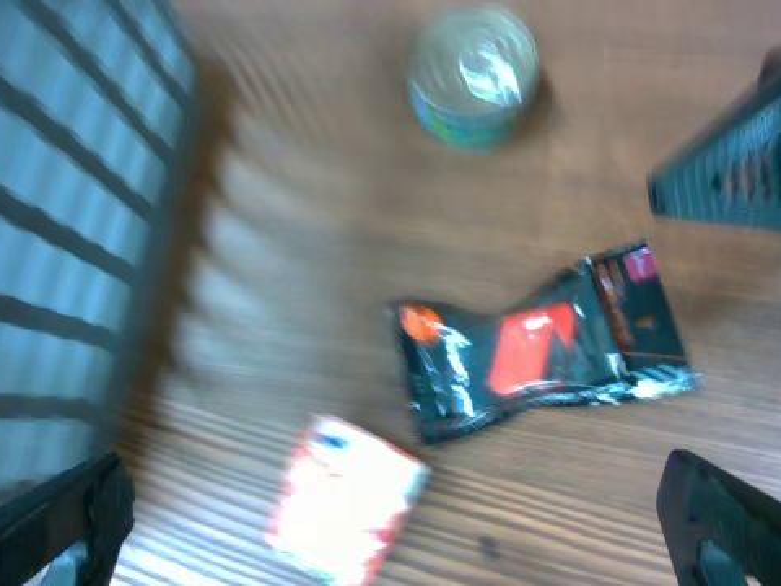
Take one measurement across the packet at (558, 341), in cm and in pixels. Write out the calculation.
Physical span ≈ 14.5 cm
Endpoints: (406, 379), (671, 314)
Span in the image = √((671 - 406)² + (379 - 314)²) = 273 px
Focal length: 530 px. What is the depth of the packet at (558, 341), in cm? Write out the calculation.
Distance from the camera = focal length · physical span / span in the image = 530 · 14.5 / 273 = 28.2 cm
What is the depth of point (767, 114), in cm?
15.9
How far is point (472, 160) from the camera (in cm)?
32.5
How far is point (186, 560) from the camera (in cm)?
28.2
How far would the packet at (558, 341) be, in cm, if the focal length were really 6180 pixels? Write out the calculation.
Distance from the camera = focal length · physical span / span in the image = 6180 · 14.5 / 273 = 328.2 cm
